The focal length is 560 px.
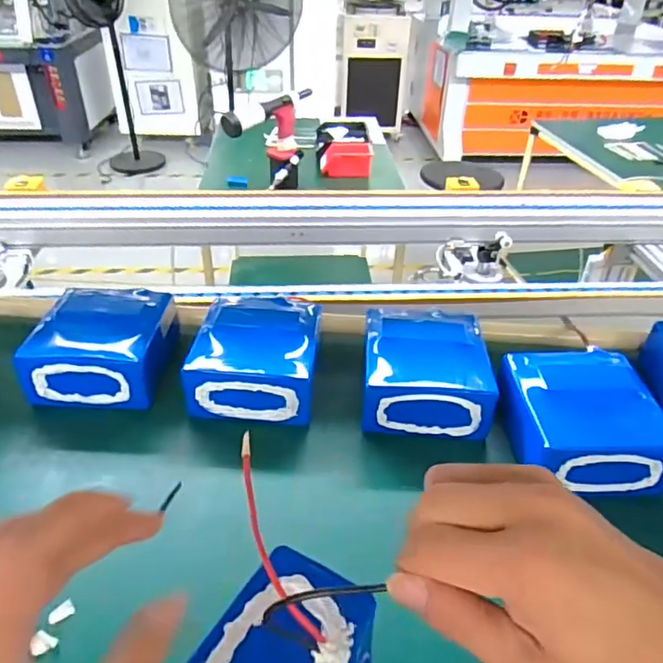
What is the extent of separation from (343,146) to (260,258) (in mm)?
736

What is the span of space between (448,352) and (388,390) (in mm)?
83

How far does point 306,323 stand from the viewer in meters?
0.672

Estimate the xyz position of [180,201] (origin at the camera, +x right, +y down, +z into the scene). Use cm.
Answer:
(-39.8, -34.5, 149.2)

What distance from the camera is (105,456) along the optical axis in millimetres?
609

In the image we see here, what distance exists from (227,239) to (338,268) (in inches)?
29.01

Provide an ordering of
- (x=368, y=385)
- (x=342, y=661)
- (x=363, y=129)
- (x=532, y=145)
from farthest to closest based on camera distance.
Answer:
(x=532, y=145) > (x=363, y=129) > (x=368, y=385) > (x=342, y=661)

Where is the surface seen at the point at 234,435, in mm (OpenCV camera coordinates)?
(-110, 118, 635)

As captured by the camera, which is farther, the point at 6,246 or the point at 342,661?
the point at 6,246

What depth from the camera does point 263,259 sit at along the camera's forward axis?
7.211 ft

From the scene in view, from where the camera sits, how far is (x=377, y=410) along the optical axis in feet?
2.000

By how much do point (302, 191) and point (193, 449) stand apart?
1003mm

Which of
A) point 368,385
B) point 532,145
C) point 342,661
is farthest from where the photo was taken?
point 532,145

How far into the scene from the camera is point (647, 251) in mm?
1410

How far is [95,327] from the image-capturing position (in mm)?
664

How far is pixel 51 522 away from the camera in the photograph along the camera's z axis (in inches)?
8.16

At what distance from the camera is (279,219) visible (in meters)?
1.561

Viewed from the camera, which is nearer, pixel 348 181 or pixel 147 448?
pixel 147 448

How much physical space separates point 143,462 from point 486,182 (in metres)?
1.561

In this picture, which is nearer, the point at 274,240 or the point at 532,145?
the point at 274,240

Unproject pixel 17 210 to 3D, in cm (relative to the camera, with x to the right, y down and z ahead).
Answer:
(-79.9, -30.8, 143.5)

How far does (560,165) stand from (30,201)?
1645 millimetres

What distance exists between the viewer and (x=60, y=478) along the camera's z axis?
575 mm
